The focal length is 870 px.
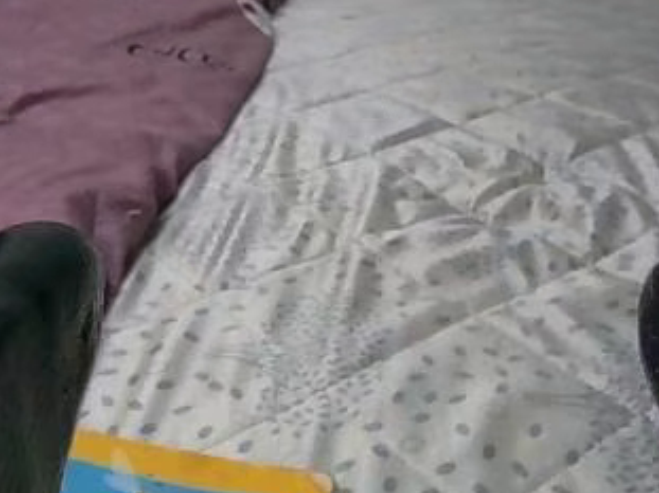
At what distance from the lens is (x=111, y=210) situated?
0.473 meters

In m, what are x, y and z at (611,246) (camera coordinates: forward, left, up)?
(0.501, -0.162, 0.000)

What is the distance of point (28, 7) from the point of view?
848 mm

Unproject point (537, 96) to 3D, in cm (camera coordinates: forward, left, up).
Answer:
(71.0, -17.0, 12.4)

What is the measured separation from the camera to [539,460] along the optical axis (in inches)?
13.84

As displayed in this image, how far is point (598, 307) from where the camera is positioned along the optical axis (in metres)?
0.446

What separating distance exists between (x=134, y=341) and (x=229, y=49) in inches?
15.79

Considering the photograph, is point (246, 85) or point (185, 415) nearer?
point (185, 415)

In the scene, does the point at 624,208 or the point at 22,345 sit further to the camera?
the point at 624,208

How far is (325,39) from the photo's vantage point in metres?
0.840

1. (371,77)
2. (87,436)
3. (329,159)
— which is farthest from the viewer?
(371,77)

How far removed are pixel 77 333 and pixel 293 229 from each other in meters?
0.421

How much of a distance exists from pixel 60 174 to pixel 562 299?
0.952ft

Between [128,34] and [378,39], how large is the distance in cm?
24.2

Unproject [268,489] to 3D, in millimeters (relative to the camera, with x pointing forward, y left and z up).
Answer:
(324, 23, -91)

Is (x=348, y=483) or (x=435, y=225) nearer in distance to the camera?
(x=348, y=483)

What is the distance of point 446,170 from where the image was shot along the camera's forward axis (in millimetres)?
588

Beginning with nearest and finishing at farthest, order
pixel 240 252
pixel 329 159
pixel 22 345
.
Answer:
pixel 22 345 → pixel 240 252 → pixel 329 159

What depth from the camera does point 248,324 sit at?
43.0 cm

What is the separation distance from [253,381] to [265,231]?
13.8 cm

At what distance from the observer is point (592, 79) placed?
747 millimetres

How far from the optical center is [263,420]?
37.2 centimetres

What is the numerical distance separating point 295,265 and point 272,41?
398 millimetres
